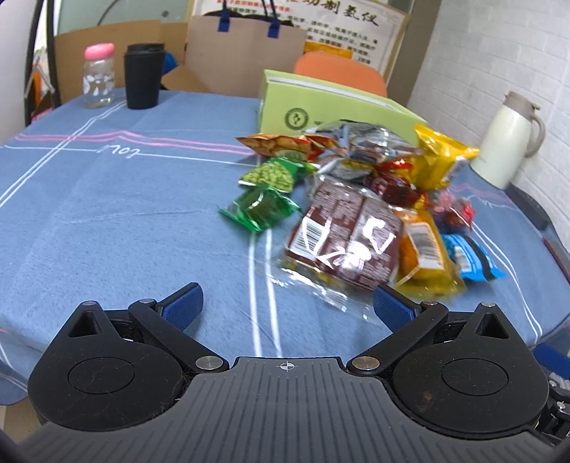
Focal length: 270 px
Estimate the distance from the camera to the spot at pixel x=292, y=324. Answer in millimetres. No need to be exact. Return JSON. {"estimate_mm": 169}
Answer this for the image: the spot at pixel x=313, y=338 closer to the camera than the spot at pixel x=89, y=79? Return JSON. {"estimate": true}
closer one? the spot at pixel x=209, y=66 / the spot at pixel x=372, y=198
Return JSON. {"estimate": "spot at pixel x=372, y=198"}
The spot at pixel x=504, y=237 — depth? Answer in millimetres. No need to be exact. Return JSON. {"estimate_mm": 343}
